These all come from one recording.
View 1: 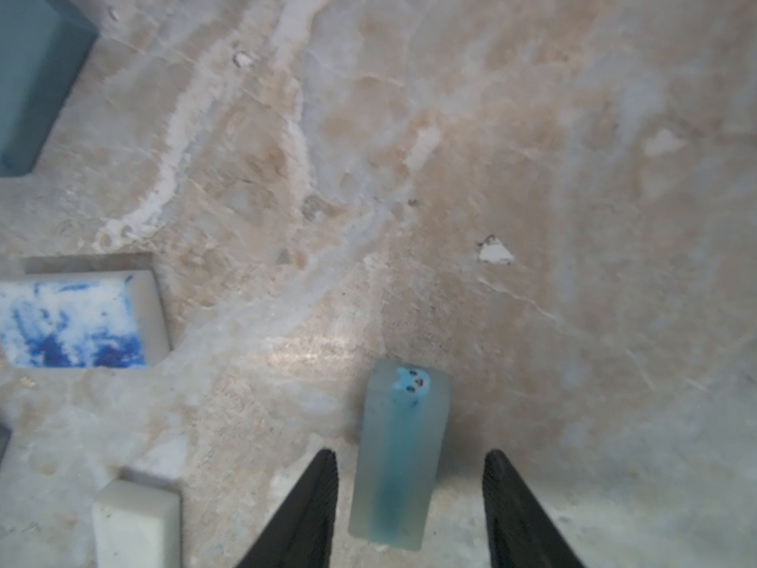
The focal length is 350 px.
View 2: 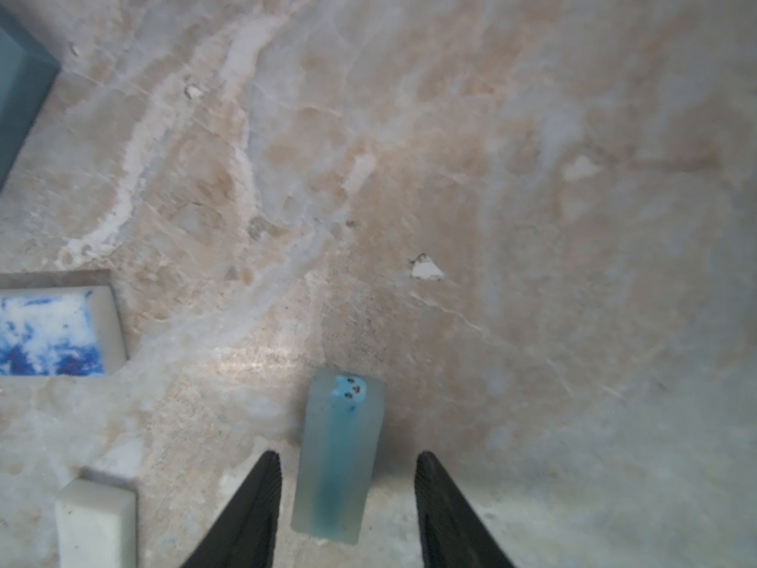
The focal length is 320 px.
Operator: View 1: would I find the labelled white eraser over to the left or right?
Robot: Left.
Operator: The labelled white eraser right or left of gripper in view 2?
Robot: Left.
